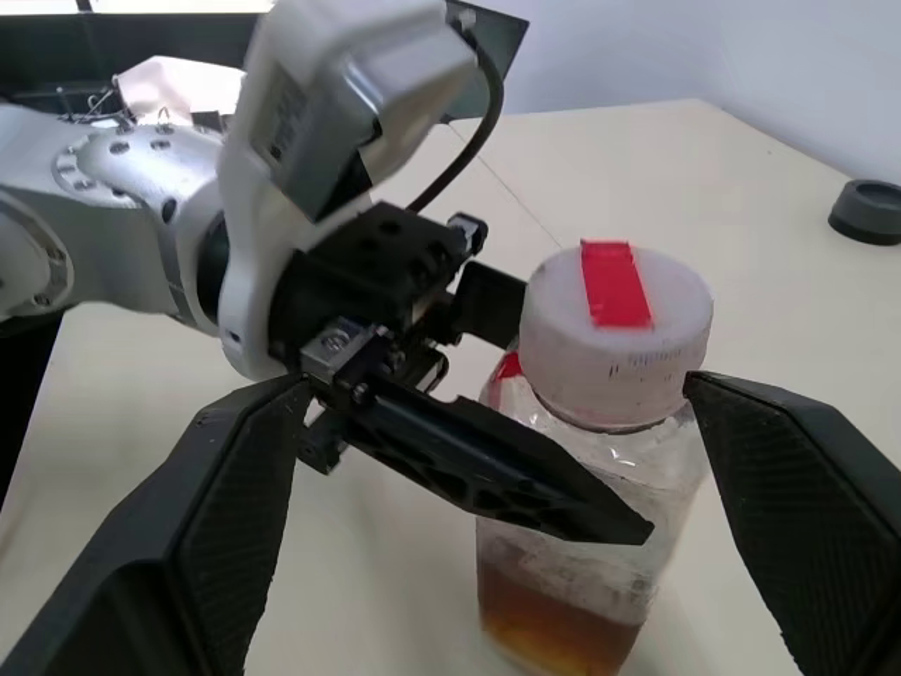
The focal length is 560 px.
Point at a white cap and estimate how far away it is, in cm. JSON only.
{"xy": [601, 376], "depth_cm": 10.8}
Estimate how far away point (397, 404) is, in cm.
13.3
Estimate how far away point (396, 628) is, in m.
0.229
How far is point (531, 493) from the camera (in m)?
0.114
